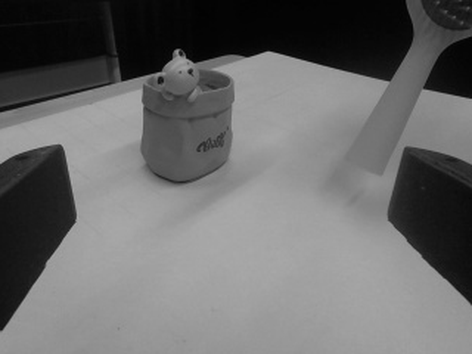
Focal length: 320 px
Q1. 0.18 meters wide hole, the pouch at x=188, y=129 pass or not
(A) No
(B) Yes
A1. (B) Yes

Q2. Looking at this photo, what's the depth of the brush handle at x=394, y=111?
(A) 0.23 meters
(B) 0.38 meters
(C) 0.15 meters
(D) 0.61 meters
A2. (A) 0.23 meters

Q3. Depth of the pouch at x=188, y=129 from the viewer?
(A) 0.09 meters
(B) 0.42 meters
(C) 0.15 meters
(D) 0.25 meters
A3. (D) 0.25 meters

